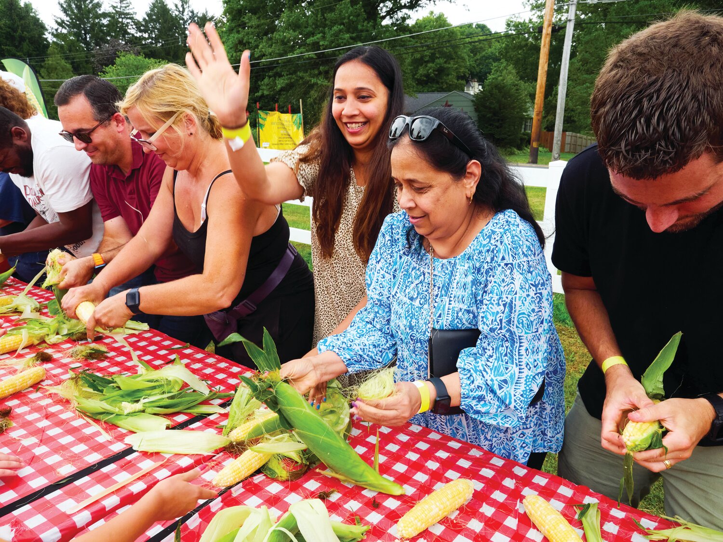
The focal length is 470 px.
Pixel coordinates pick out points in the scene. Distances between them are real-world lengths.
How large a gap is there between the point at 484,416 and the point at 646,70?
1.17m

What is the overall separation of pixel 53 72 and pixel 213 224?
49.2 metres

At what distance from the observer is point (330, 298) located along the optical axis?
282cm

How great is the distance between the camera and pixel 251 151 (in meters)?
2.22

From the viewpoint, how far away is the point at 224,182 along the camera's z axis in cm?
235

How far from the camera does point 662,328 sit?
1653 mm

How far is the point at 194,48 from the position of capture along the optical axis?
215 centimetres

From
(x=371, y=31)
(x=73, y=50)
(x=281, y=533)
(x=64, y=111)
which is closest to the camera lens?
(x=281, y=533)

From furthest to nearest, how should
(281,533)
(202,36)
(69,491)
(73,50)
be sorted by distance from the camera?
(73,50) → (202,36) → (69,491) → (281,533)

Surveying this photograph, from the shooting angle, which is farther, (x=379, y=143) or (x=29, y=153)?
(x=29, y=153)

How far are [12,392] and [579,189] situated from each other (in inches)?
97.1

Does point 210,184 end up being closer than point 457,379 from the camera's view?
No

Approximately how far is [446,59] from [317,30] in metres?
14.7

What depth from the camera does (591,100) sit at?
1.25 meters

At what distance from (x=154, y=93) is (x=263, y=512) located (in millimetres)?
2049

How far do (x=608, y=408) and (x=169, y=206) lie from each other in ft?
8.35

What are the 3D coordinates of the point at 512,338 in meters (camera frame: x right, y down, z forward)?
(0.53, 0.24, 1.63)

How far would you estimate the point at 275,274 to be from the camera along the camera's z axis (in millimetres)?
2740

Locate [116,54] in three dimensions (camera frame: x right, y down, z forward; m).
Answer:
(-29.46, -26.12, 56.03)

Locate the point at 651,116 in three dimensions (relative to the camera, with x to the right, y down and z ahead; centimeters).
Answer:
(68, -36, 109)

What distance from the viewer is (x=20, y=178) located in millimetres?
3676

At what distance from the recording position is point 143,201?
3.19 metres

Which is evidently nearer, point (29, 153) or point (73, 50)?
point (29, 153)
